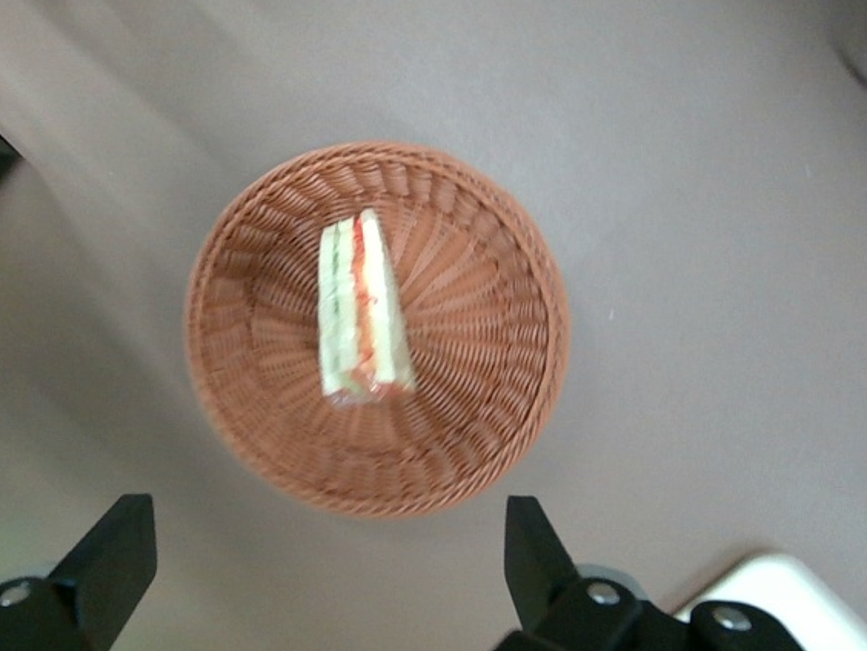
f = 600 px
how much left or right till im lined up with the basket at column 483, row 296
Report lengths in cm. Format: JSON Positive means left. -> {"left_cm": -9.8}
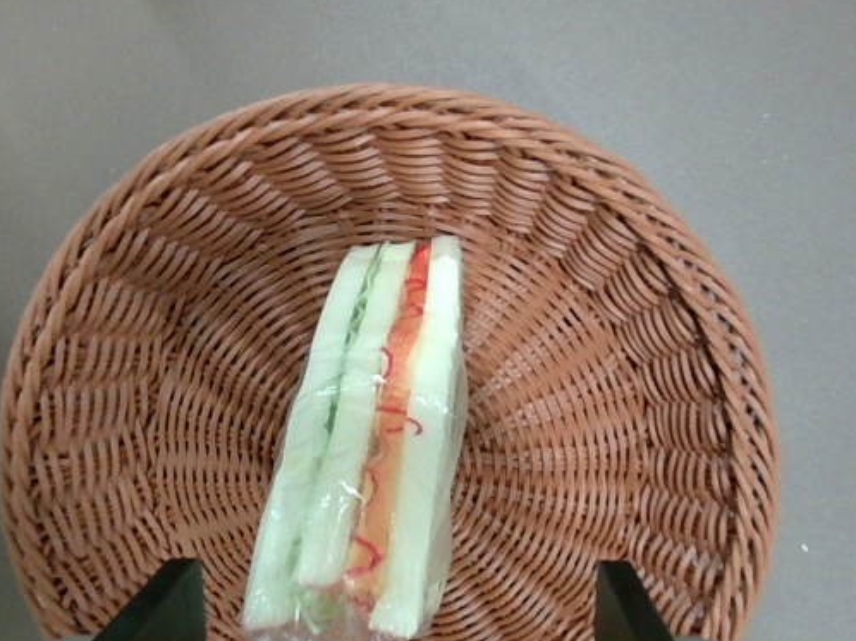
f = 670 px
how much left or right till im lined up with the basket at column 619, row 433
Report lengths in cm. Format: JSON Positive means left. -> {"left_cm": -8.3}
